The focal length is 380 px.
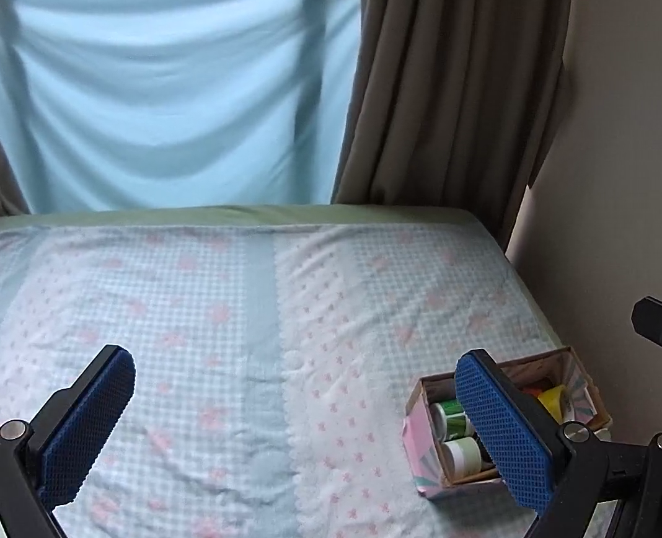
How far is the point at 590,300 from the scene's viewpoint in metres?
0.812

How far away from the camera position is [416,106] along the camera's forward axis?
0.884 m

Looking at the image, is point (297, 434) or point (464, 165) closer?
point (297, 434)

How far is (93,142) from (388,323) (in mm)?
1014

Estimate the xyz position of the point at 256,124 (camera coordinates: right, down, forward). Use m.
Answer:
(-0.216, -0.429, 1.059)

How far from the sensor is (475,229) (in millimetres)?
1000

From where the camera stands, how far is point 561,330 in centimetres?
92.5

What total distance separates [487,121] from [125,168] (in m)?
1.112

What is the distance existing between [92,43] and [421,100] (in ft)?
3.041

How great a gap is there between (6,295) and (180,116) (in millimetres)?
698

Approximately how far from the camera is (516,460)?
76 millimetres

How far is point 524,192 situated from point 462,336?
551 millimetres

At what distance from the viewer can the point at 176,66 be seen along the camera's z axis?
0.890 meters

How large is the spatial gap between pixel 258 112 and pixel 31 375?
90.7 cm

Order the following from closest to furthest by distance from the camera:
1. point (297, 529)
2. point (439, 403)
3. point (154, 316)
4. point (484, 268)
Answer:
point (297, 529) → point (439, 403) → point (154, 316) → point (484, 268)

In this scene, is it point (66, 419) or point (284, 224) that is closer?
point (66, 419)

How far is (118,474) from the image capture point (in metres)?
0.448

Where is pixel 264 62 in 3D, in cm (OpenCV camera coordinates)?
(-17.6, -57.2, 93.9)

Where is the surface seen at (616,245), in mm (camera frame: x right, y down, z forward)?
(684, -40, 720)

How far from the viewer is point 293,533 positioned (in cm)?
43.7

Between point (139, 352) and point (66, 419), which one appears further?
point (139, 352)

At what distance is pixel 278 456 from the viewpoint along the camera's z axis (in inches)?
20.71

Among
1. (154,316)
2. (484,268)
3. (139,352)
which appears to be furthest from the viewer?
(484,268)
